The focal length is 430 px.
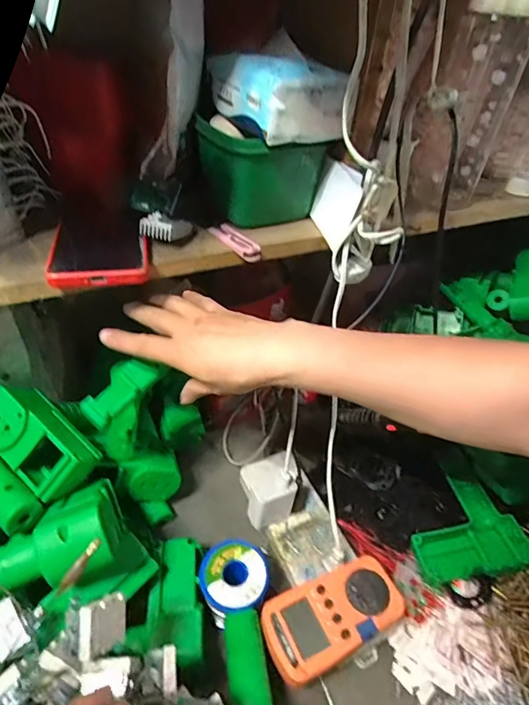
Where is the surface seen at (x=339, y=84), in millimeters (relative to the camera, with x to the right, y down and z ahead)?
(63, -225, 363)

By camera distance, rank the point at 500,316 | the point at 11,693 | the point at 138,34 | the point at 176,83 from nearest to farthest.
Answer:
the point at 11,693 → the point at 176,83 → the point at 138,34 → the point at 500,316

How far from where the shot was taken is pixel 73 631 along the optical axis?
0.283 m

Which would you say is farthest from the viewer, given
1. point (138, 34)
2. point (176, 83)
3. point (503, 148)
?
point (503, 148)

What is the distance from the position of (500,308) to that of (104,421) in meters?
0.571

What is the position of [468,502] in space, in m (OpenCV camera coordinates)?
(0.242, 0.179, 0.514)

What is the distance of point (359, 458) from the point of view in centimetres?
58.2

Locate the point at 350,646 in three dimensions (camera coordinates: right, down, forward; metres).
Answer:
(0.075, 0.257, 0.378)

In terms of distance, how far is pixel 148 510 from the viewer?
0.507 metres

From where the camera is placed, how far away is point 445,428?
12.54 inches

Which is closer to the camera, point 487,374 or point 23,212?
point 487,374

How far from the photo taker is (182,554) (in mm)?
440

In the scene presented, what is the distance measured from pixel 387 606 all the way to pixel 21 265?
1.457ft

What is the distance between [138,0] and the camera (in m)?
0.406

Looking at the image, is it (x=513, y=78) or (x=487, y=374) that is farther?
(x=513, y=78)

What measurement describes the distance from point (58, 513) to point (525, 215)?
0.629 meters

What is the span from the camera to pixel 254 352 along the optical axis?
0.317m

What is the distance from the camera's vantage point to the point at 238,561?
43.0 cm

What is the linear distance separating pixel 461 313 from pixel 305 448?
30.5cm

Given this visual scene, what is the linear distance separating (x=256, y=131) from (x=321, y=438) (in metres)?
0.394

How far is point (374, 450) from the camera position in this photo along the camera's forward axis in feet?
1.895

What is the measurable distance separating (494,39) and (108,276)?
416 millimetres

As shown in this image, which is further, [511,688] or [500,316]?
[500,316]
